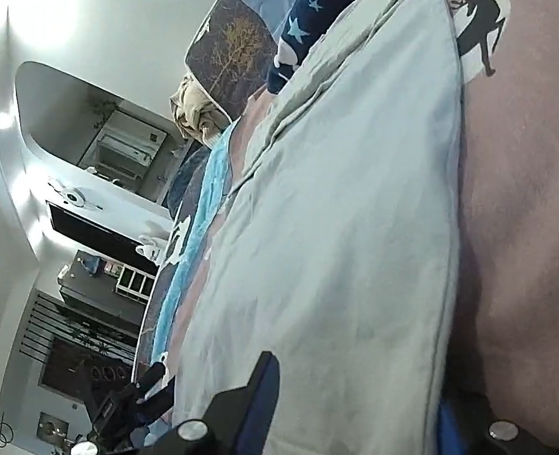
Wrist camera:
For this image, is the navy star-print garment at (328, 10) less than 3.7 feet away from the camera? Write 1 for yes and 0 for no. 1
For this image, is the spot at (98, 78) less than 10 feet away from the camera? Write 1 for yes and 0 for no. 1
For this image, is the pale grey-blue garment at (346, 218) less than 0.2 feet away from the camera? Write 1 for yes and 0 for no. 0
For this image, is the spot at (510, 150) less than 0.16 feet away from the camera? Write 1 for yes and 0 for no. 0
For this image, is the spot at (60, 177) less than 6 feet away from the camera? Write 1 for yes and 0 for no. 0
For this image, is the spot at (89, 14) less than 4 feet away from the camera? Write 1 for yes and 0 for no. 0
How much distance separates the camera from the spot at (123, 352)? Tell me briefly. About 16.2 feet.
